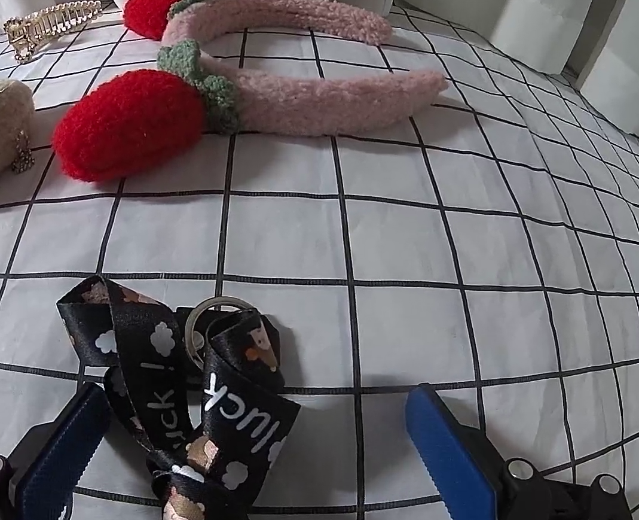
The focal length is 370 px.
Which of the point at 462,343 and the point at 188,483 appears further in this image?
the point at 462,343

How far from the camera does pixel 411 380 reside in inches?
4.67

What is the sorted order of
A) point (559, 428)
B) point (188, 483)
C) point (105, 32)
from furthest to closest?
point (105, 32) > point (559, 428) > point (188, 483)

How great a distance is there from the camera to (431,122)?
192mm

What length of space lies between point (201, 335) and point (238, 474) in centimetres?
4.2

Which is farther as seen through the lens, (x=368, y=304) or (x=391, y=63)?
(x=391, y=63)

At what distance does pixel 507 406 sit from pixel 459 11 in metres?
0.34

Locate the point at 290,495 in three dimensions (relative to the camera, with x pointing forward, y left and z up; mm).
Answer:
(94, 6, -70)

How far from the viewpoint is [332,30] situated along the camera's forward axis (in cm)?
23.2

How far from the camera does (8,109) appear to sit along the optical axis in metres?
0.12

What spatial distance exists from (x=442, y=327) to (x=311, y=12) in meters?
0.22

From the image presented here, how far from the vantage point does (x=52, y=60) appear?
193 millimetres

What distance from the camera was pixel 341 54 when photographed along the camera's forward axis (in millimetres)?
220

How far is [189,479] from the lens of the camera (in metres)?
0.07

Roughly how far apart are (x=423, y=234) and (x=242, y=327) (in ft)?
0.30

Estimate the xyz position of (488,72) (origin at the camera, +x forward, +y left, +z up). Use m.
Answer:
(0.250, -0.142, 0.154)

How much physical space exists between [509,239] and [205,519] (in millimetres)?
164

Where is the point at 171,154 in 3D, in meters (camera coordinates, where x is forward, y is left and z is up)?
(0.142, 0.061, 0.046)

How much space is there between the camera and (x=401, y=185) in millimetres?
163

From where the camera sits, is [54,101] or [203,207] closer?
[203,207]

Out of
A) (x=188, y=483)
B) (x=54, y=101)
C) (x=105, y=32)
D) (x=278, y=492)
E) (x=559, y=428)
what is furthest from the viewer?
(x=105, y=32)

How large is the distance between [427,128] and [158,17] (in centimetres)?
18.1

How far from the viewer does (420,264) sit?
143mm
